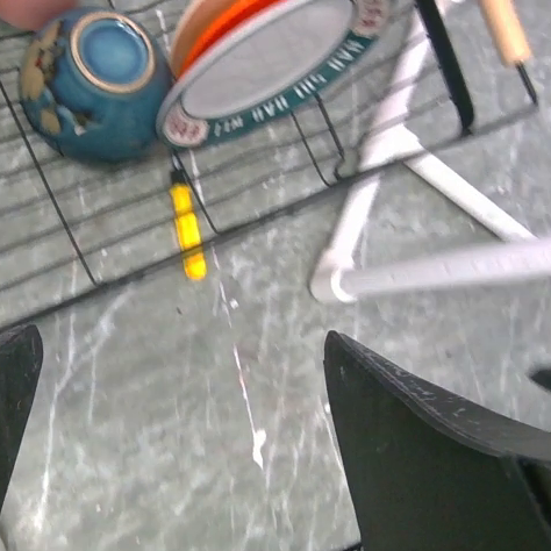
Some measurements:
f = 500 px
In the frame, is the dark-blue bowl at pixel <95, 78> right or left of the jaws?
Left
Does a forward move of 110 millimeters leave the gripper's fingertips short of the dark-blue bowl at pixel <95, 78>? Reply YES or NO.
YES
